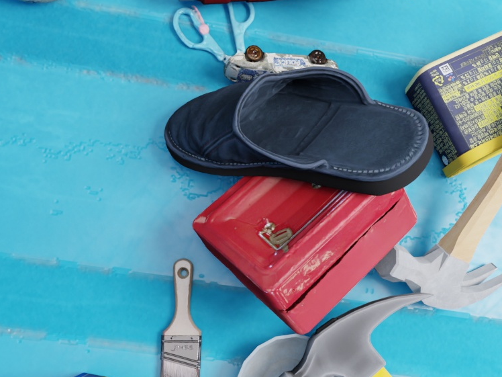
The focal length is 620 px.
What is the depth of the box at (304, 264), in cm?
55.0
